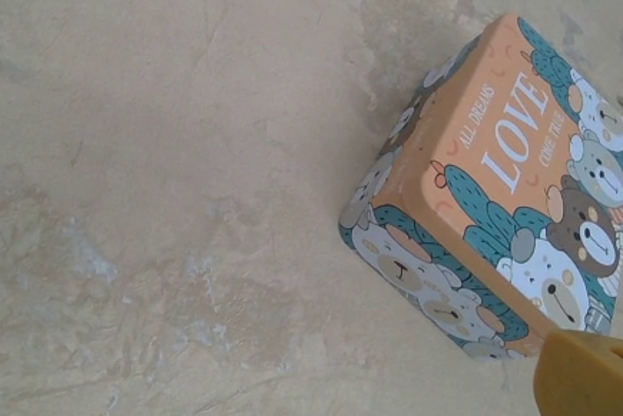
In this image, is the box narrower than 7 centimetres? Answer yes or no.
No.
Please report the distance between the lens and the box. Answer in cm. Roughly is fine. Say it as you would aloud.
Twenty-seven centimetres.
